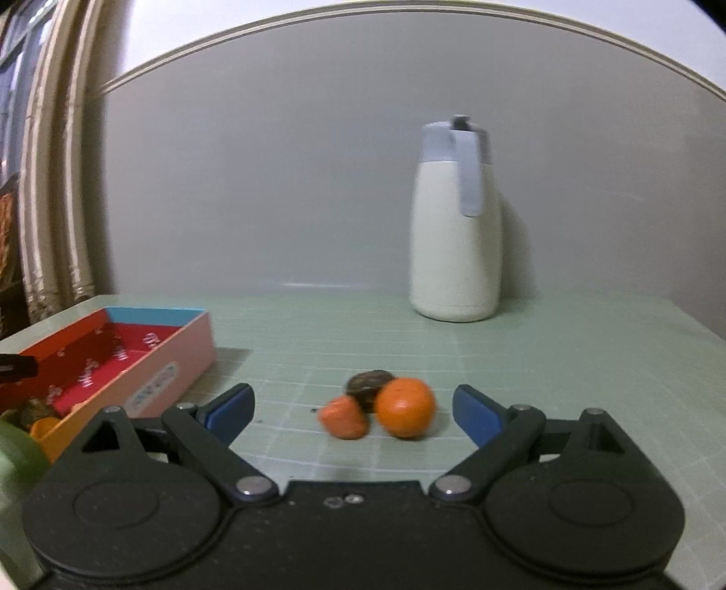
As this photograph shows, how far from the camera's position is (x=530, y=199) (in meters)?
0.495

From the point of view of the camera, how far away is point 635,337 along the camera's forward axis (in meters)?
0.351

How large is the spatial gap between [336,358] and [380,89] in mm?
448

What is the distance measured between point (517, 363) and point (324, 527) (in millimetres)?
329

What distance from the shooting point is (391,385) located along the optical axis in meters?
0.234

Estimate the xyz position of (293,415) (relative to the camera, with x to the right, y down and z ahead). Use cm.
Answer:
(-5.0, 8.6, 25.9)

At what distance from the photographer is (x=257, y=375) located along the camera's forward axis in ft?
1.055

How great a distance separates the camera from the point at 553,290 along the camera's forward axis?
53.1 cm

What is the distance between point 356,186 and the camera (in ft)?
1.781

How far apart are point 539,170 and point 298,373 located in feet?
1.630

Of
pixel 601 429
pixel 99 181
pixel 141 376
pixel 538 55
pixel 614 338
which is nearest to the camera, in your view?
pixel 601 429

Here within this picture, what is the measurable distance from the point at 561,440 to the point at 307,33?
689mm

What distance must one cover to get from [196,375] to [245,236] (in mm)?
362

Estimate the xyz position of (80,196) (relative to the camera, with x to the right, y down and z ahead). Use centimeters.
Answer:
(-67.6, -27.5, 58.8)

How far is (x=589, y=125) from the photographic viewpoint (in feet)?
1.412

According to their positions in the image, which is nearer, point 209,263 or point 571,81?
point 571,81

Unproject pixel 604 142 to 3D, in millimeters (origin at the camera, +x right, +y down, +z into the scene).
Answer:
(449, -302, 433)

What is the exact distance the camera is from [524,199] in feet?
1.631

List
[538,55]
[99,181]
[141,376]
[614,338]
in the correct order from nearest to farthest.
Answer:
[141,376] < [614,338] < [538,55] < [99,181]

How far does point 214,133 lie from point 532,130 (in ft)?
1.914

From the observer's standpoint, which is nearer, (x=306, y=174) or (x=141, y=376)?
(x=141, y=376)

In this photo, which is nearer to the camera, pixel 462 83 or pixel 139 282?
pixel 462 83

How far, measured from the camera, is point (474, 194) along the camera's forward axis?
34.6 centimetres
